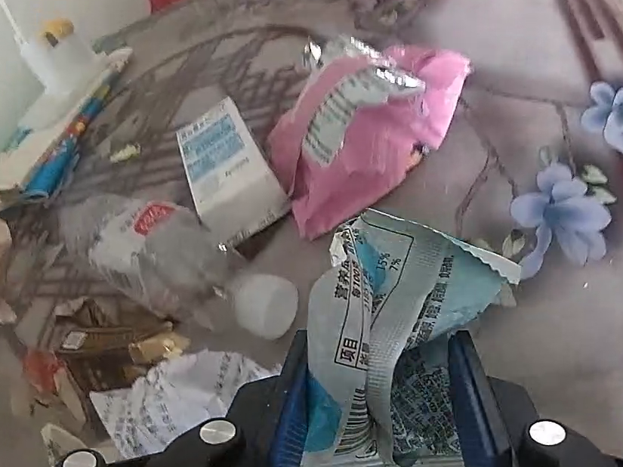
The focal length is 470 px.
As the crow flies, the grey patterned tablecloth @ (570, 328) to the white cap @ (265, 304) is 141 mm.
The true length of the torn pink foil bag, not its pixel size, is 128 mm.
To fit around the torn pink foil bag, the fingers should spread 77 mm.
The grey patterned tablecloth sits 192 mm from the camera.
